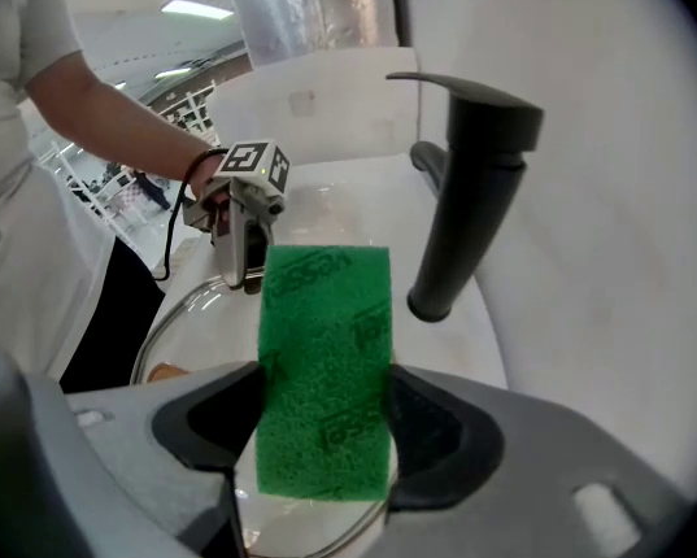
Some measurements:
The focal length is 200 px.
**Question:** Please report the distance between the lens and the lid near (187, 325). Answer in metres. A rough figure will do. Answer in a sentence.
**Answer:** The lid near (187, 325) has a depth from the camera of 0.20 m.

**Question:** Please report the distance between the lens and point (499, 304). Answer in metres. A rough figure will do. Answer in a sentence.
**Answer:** Point (499, 304) has a depth from the camera of 0.17 m.

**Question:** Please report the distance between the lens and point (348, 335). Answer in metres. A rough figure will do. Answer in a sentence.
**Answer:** Point (348, 335) has a depth from the camera of 0.09 m.

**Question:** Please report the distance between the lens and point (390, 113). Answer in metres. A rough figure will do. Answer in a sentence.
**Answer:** Point (390, 113) has a depth from the camera of 0.35 m.

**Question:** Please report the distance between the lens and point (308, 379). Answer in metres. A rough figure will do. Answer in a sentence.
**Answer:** Point (308, 379) has a depth from the camera of 0.09 m.

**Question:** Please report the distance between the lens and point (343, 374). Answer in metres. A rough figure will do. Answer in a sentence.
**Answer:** Point (343, 374) has a depth from the camera of 0.09 m.

